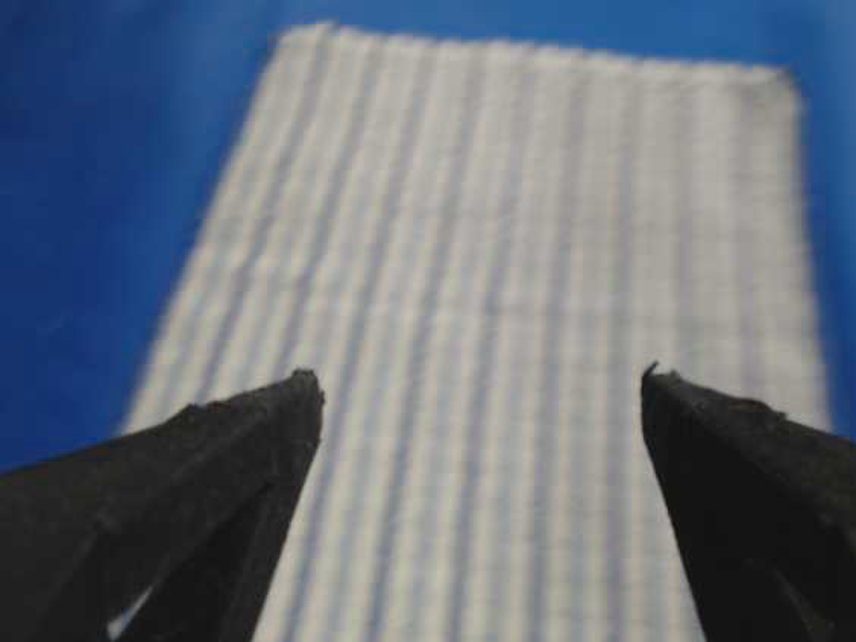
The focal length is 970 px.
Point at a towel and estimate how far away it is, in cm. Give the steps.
Location: (501, 304)
Endpoints: (151, 354), (818, 354)
Size in the image = 818 − 151 = 667 px
Actual size ≈ 25.8 cm
Depth = focal length × actual size / size in the image = 970 × 25.8 / 667 = 37.5 cm
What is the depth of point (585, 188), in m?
0.43
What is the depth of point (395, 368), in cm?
37.1
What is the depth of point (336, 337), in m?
0.38
